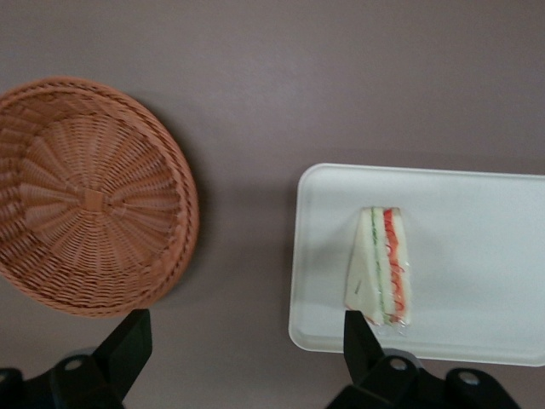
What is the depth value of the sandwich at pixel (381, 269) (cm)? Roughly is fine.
37 centimetres.
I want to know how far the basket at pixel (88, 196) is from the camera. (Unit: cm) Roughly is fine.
Approximately 43 centimetres.
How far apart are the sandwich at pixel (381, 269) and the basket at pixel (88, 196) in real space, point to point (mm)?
Just about 378 millimetres.
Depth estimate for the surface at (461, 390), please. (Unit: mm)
Somewhere near 90 millimetres.
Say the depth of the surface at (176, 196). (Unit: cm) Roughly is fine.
Approximately 42 centimetres.
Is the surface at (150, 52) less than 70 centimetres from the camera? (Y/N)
Y
